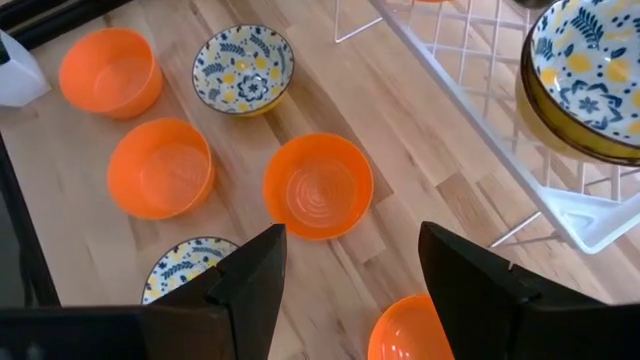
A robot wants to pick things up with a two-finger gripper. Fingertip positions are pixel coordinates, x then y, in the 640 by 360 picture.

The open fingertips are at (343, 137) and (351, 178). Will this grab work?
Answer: No

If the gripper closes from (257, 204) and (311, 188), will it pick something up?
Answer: Yes

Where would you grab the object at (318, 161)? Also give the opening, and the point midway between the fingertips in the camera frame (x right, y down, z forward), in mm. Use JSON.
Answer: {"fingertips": [[323, 206], [371, 156]], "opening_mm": 83, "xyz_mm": [25, -1, 384]}

